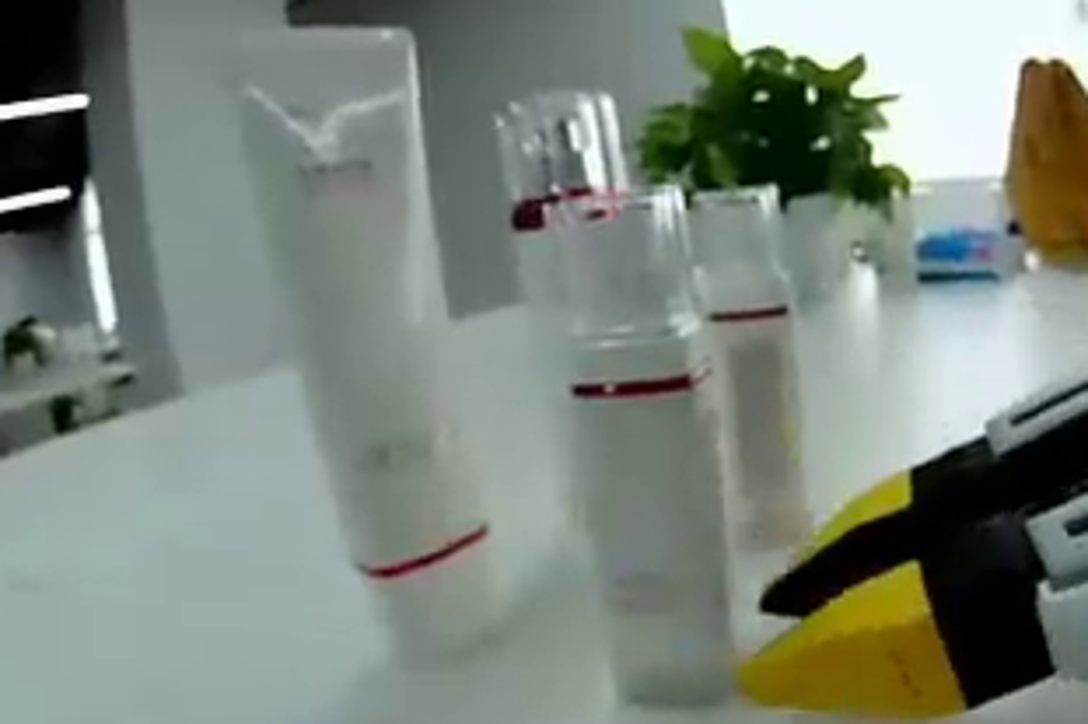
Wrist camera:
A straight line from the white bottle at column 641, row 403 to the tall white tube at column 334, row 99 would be 11.8 centimeters long.
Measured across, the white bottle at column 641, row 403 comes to 3.2 centimeters.
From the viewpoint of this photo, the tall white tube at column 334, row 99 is 18.4 centimeters away.
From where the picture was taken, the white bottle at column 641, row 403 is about 15.9 centimeters away.
